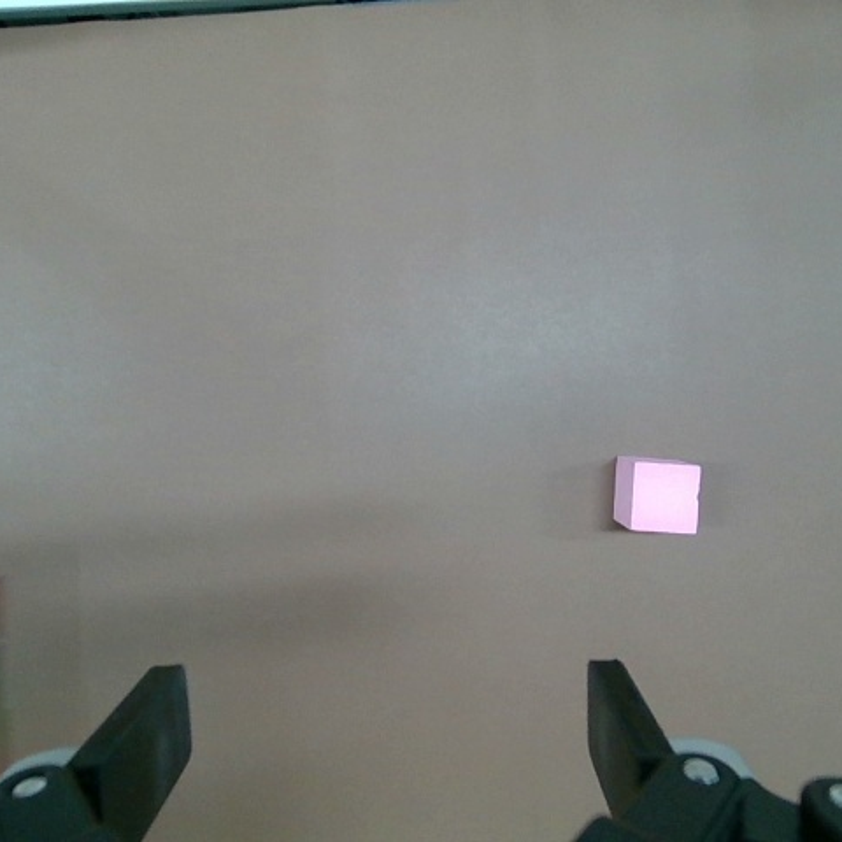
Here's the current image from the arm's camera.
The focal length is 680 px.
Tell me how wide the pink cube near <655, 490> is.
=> approx. 7.1 cm
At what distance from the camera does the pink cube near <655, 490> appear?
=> approx. 59.9 cm
